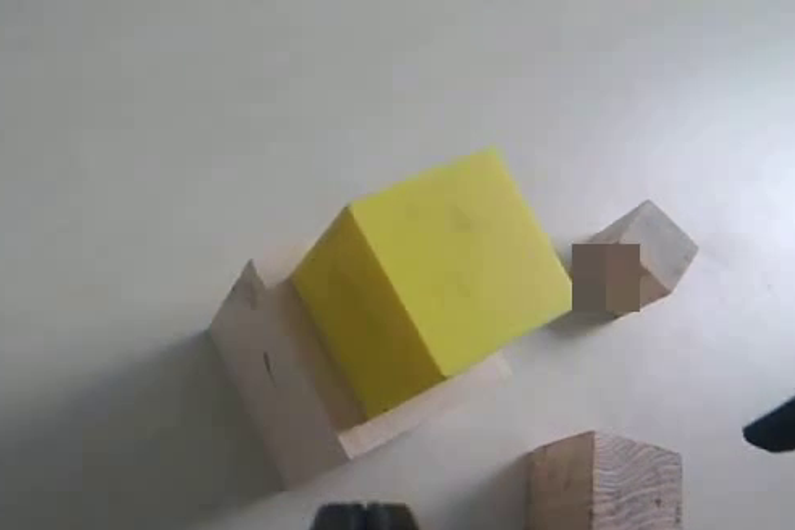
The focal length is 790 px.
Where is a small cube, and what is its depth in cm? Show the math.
Pixel: (605, 504)
Opposite edges: (530, 494), (681, 504)
Size in pixels = √((681 - 530)² + (504 - 494)²) = 151 px
Real size ≈ 6.7 cm
Distance = focal length × real size / size in pixels = 790 × 6.7 / 151 = 35.1 cm
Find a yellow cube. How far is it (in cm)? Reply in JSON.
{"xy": [437, 267], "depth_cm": 24.0}
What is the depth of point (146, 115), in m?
0.373
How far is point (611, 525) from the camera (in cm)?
34.4
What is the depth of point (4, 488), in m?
0.304
